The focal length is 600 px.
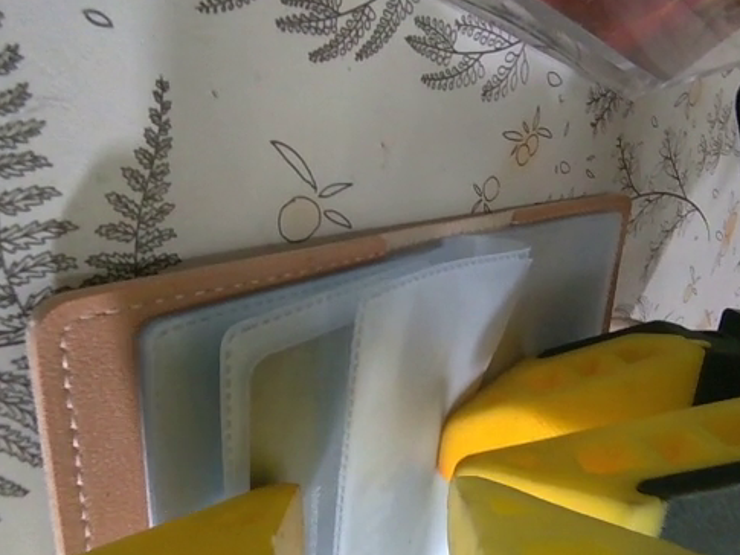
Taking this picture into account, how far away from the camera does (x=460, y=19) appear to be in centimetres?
11.1

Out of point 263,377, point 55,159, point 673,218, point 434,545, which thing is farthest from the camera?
point 673,218

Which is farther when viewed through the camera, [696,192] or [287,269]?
[696,192]

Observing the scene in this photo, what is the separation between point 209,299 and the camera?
0.286 feet

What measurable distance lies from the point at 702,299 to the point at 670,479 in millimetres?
198

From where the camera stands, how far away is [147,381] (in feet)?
0.269

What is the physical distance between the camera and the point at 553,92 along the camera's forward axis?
0.455 feet

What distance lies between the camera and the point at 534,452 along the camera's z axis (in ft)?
0.366

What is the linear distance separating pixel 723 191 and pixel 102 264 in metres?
0.247

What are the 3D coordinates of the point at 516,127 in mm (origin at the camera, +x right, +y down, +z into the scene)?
(33, -33, 133)

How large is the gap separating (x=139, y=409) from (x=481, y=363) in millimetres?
81

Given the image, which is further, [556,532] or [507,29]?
[507,29]

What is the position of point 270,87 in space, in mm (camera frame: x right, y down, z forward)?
(-15, -28, 88)

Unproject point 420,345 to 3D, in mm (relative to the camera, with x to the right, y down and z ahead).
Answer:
(10, 13, 117)

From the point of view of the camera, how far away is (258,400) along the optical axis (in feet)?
0.307

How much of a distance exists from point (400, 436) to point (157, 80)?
0.266ft

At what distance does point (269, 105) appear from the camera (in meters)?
0.089

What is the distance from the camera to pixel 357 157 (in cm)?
10.3

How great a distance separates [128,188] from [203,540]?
46 millimetres

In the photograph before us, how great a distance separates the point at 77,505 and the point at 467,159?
0.307ft

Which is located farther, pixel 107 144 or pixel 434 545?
pixel 434 545

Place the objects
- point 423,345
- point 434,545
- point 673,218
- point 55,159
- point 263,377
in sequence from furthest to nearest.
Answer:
point 673,218 → point 434,545 → point 423,345 → point 263,377 → point 55,159

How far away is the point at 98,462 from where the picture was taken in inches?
3.20
